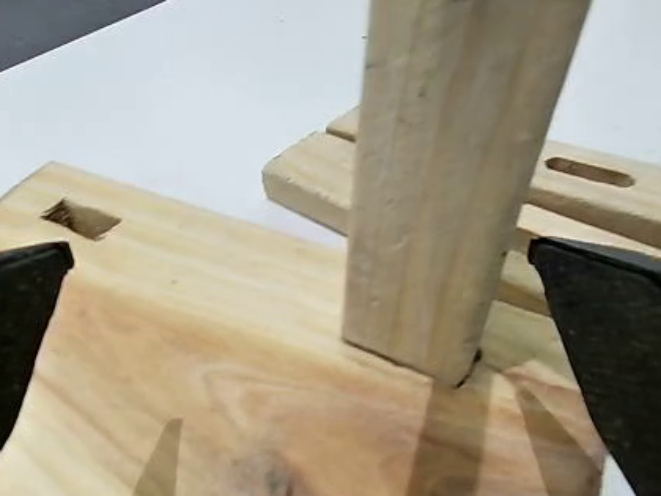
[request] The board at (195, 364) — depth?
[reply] It's 13.9 cm away.
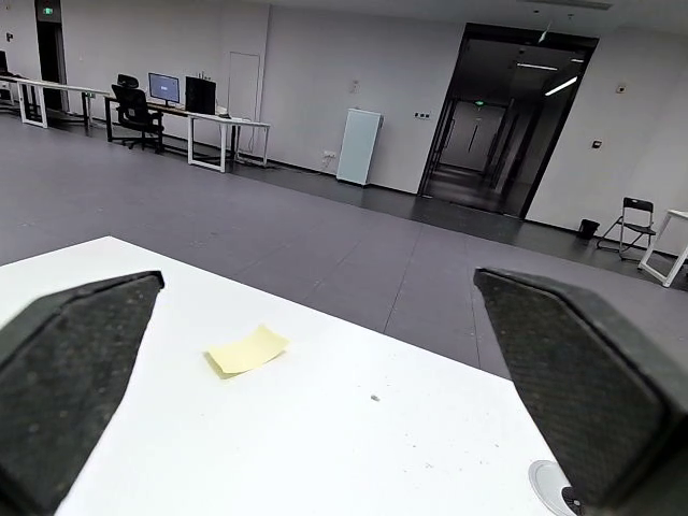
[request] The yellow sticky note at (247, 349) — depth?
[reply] It's 41.0 cm away.
